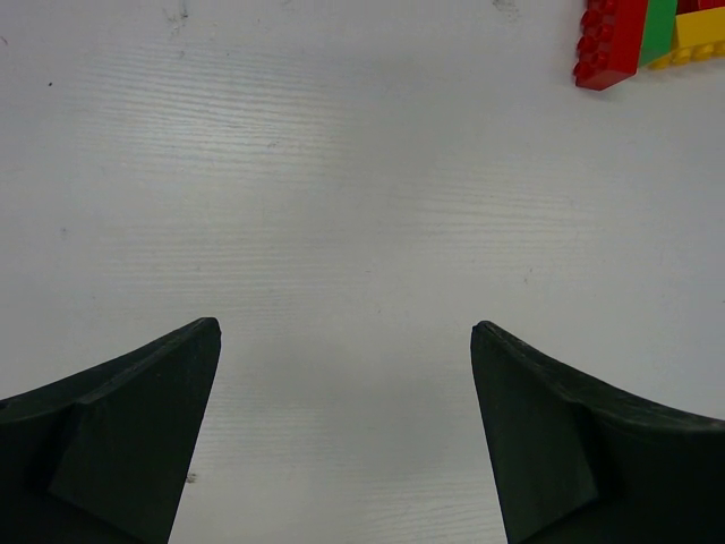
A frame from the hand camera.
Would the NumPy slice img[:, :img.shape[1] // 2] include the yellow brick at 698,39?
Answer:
No.
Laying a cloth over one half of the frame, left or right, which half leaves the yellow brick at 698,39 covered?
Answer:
Right.
